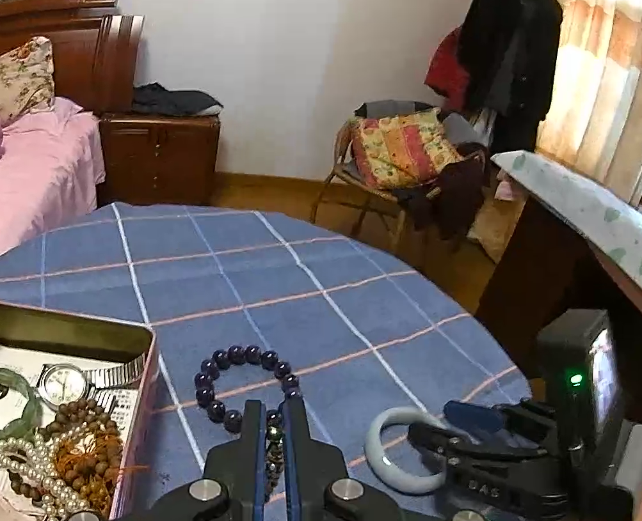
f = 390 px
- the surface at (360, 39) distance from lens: 2.012 meters
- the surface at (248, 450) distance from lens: 0.092 meters
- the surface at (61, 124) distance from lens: 1.228 meters
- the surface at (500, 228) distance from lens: 2.223 meters
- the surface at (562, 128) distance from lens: 1.739 meters
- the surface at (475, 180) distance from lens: 1.383 meters
